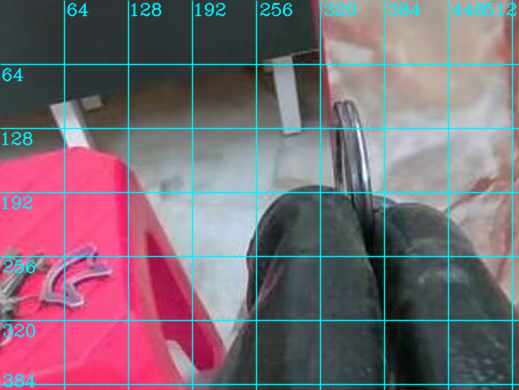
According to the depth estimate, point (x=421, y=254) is 7 cm from the camera.
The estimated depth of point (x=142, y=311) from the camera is 52 cm.
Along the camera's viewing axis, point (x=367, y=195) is 9 cm out.
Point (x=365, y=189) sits 10 cm from the camera.
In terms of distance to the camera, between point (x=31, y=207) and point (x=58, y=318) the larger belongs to point (x=31, y=207).
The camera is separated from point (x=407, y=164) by 53 cm.
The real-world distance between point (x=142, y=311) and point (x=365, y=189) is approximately 44 cm.
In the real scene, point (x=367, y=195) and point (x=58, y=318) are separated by 45 cm, point to point.
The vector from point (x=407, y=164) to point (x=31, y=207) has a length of 32 cm.
